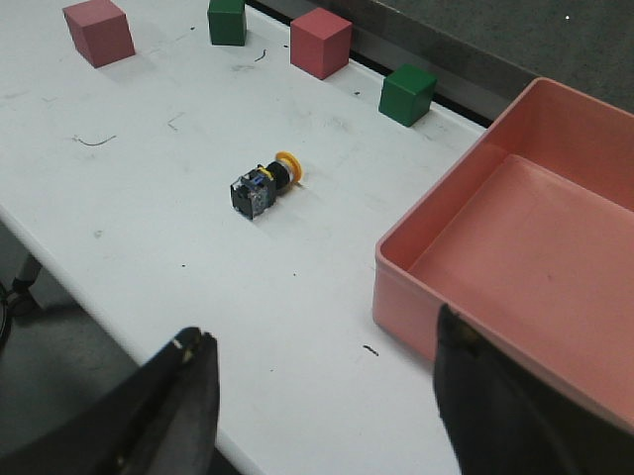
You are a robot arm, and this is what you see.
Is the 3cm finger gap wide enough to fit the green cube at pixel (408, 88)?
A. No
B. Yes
A
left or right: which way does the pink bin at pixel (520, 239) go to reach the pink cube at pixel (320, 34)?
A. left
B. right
A
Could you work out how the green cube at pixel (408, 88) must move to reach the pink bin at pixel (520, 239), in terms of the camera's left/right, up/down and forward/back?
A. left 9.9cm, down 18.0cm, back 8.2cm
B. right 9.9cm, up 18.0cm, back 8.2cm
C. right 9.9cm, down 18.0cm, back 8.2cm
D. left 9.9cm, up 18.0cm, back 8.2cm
C
